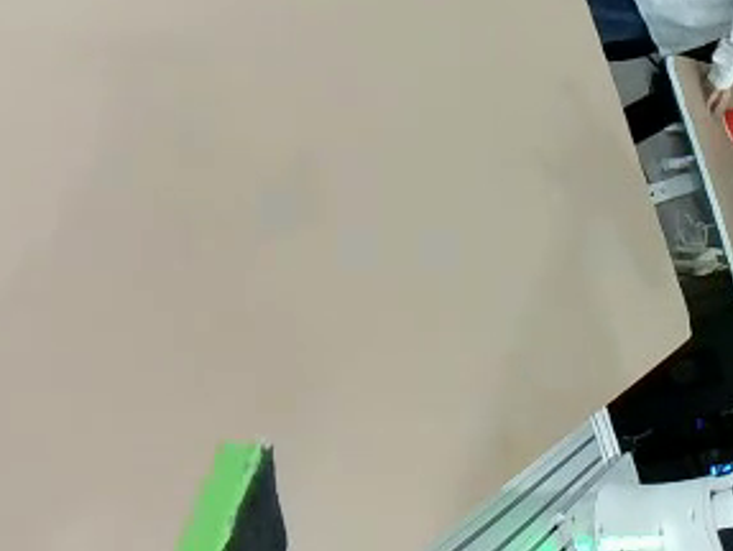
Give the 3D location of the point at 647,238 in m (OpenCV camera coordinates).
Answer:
(0.364, -0.046, 1.169)

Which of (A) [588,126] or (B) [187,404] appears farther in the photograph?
(A) [588,126]

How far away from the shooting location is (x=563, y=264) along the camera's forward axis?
0.934 m

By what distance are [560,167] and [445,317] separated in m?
0.340

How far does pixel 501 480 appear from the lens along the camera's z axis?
0.726m

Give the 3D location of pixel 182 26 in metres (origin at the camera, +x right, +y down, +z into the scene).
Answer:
(-0.120, -0.155, 0.569)

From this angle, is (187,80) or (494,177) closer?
(187,80)

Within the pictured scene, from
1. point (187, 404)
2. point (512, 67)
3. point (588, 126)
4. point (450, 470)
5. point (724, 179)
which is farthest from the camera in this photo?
point (724, 179)

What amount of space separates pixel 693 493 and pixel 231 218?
73.4cm

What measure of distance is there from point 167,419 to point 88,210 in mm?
116

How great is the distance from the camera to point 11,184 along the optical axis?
441mm

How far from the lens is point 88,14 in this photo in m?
0.507

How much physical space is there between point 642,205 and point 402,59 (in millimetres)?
537

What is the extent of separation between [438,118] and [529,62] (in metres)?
0.253

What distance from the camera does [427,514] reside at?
63.7cm

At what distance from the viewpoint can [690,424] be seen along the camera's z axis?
2286 mm

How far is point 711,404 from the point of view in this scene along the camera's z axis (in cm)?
210.5

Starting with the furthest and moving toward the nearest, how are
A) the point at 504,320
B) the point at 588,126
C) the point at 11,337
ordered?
the point at 588,126 → the point at 504,320 → the point at 11,337

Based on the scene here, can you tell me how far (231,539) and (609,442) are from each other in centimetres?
117.7

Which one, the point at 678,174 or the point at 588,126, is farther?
the point at 678,174

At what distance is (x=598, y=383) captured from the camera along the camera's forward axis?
3.031ft

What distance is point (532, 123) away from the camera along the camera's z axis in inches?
37.96

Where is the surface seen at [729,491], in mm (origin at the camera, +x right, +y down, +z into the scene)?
(416, 260, 1012)
